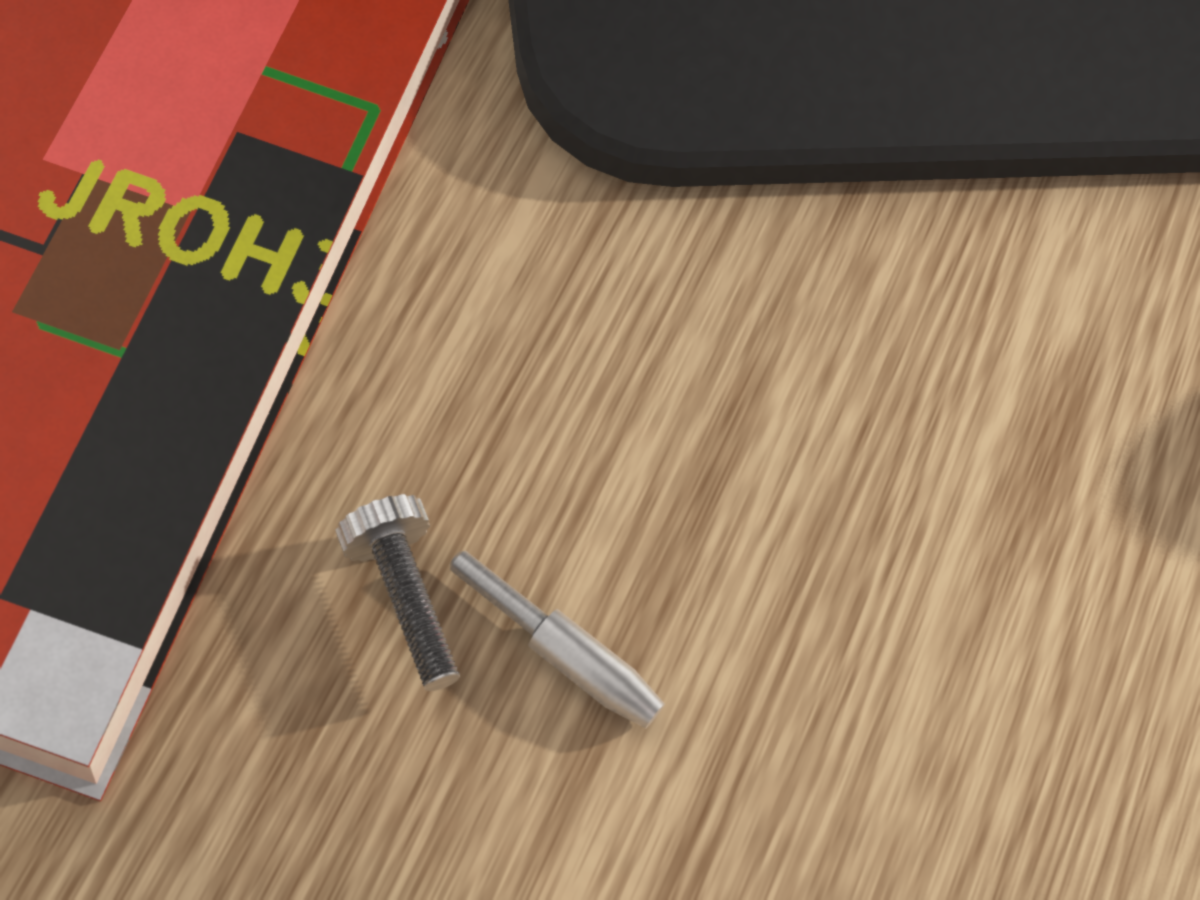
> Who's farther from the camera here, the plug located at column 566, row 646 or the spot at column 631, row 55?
the spot at column 631, row 55
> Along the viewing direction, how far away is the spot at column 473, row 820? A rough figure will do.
30 cm
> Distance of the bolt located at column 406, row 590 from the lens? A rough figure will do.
31 cm
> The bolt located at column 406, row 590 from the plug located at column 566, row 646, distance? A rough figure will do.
3 cm
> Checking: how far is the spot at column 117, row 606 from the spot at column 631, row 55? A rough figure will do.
14 cm
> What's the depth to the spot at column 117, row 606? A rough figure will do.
29 cm
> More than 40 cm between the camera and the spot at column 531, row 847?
no
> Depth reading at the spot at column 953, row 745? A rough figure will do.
32 cm
